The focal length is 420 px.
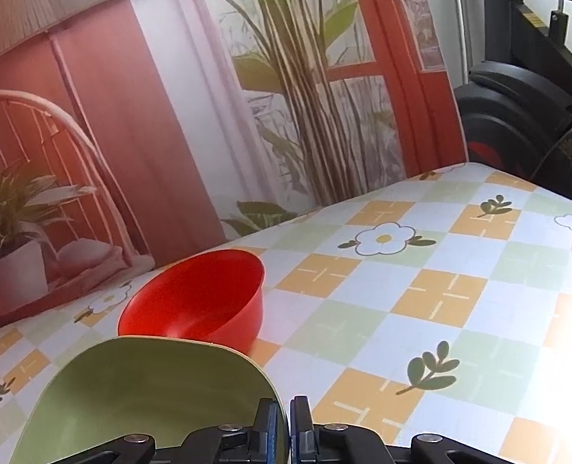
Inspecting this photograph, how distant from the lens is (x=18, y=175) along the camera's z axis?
1.682 feet

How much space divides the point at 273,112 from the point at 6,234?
42.2 centimetres

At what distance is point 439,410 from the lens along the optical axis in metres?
0.216

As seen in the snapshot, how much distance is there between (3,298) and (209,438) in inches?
25.54

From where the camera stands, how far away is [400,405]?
8.98 inches

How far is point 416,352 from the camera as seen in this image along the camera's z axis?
260 millimetres

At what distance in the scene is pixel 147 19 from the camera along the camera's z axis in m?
0.484

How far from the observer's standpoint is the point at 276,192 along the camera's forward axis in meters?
0.623

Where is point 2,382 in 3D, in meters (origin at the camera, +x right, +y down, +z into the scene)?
(-0.313, 0.152, 0.378)

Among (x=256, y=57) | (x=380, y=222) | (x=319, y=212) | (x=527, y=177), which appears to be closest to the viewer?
(x=380, y=222)

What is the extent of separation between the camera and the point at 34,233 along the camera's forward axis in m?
0.557

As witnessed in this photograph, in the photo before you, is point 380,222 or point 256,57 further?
point 256,57

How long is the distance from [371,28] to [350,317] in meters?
0.437

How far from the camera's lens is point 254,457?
3.33 inches

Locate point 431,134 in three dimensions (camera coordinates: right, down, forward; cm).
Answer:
(21.6, -15.2, 61.6)

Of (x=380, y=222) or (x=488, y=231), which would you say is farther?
(x=380, y=222)

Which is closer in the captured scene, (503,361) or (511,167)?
(503,361)

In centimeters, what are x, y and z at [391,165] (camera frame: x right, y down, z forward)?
(15.6, -10.3, 63.1)

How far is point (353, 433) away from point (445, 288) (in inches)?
9.36

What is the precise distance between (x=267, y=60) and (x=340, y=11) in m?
0.124

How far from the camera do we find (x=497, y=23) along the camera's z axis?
568 mm

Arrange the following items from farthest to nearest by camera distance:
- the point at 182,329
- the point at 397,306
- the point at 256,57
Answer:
1. the point at 256,57
2. the point at 182,329
3. the point at 397,306

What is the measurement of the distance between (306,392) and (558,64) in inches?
22.28
